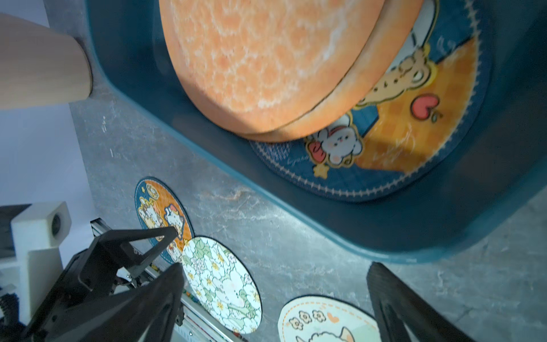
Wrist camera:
Question: What's the camera's distance to the point at (98, 213)? [centimeters] Just the number.
Answer: 51.9

Question: How far is the point at (76, 99) from the point at (339, 93)? [centimeters] Just the number.
Answer: 47.0

Question: Next: the point at (339, 93) or the point at (263, 310), which is closer to the camera?
Answer: point at (339, 93)

